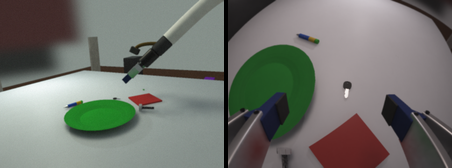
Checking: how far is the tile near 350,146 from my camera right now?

6.6 in.

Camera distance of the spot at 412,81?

9.6 in.

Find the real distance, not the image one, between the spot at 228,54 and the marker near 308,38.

15.4 in.

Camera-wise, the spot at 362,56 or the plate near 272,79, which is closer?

The plate near 272,79.

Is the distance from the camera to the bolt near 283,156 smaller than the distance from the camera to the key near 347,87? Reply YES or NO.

YES.

